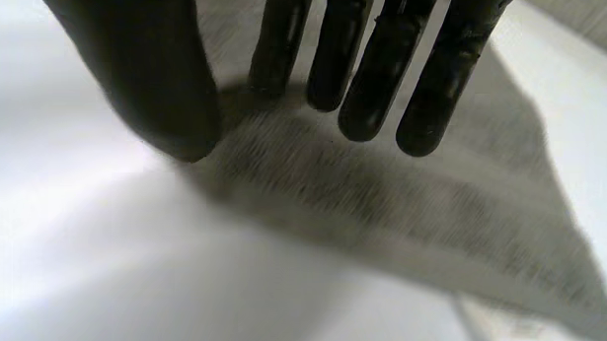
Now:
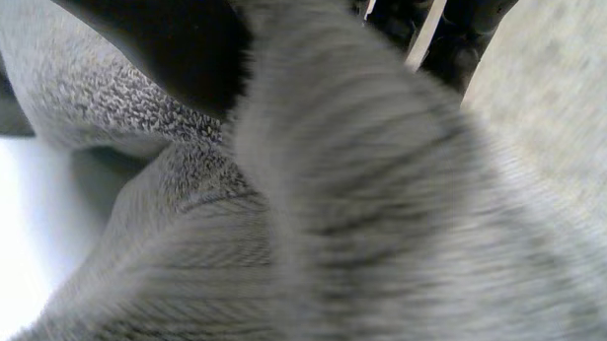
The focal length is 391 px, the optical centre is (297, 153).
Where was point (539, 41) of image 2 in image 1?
out of view
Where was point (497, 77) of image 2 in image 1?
out of view
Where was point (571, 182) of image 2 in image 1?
out of view
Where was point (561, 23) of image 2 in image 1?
out of view
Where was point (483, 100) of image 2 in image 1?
out of view
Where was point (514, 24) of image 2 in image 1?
out of view
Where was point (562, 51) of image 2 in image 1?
out of view
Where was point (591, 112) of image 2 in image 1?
out of view
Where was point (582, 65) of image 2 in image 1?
out of view
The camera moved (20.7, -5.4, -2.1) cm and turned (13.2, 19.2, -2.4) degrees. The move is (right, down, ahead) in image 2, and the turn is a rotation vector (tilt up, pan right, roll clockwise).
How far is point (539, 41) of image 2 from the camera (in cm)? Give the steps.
Match in image 1: out of view, so can't triangulate
Depth ≈ 54.2 cm
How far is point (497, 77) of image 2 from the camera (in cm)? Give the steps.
Match in image 1: out of view, so can't triangulate
Depth ≈ 57.2 cm
